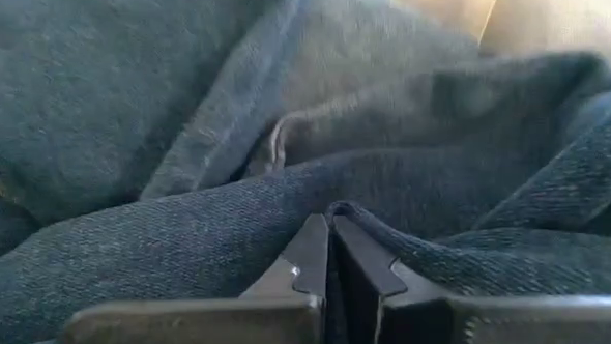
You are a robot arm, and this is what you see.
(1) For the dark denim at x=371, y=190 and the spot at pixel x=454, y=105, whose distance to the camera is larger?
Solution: spot at pixel x=454, y=105
